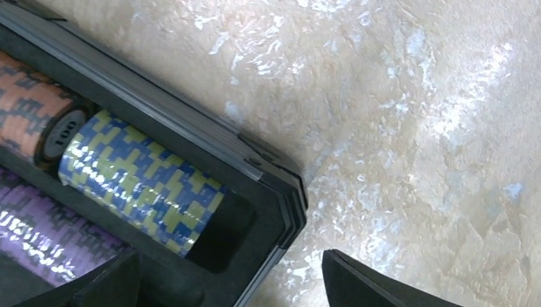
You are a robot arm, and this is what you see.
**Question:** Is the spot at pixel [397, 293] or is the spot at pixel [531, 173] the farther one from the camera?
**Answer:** the spot at pixel [531, 173]

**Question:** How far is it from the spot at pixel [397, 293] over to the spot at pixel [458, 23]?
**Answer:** 14.5 cm

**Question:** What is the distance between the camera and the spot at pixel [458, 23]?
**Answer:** 18.7 cm

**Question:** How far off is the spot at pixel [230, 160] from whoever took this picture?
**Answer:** 16.2 cm

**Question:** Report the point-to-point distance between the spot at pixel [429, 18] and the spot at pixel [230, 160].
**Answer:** 11.7 cm

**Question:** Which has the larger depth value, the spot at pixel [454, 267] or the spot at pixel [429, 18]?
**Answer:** the spot at pixel [454, 267]

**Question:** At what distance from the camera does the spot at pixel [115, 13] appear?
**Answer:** 20.3 cm

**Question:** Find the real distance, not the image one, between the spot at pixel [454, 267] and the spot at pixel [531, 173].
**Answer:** 6.3 cm

